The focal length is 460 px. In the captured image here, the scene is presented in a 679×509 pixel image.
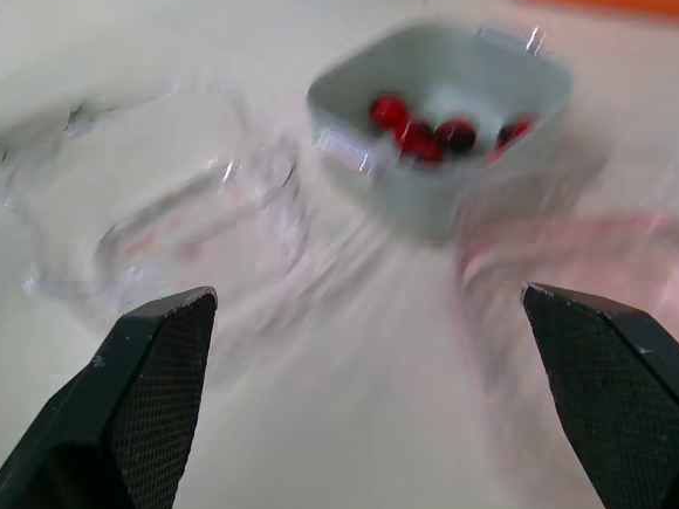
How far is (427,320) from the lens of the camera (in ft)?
0.853

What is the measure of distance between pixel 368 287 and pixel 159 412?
0.217 metres

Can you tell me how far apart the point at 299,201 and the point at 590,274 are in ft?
0.625

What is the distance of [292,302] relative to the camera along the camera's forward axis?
27.9 centimetres

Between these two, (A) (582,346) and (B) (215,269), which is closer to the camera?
(A) (582,346)

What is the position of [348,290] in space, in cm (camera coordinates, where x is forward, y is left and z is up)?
(28.0, -0.5, -2.2)

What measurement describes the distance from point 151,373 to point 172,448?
16mm

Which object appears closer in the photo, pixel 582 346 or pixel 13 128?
pixel 582 346

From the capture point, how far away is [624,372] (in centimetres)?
6.8

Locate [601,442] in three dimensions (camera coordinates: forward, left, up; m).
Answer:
(0.074, -0.043, -0.031)

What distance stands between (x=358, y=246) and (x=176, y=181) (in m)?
0.163

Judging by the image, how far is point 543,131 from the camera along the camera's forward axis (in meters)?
0.277

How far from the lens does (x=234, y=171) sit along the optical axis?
1.181ft

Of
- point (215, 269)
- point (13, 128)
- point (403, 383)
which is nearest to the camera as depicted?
point (403, 383)

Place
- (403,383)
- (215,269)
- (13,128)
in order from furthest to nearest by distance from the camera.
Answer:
1. (13,128)
2. (215,269)
3. (403,383)

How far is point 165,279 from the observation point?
305 mm

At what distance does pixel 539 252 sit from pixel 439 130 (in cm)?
11.8

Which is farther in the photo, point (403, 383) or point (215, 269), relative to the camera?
point (215, 269)

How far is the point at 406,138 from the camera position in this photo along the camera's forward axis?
0.341 metres

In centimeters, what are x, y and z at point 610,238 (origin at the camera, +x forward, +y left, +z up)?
(27.7, -16.4, 1.0)

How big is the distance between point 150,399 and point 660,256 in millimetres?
293

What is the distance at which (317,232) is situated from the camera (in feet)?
1.006

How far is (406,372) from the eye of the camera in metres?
0.242
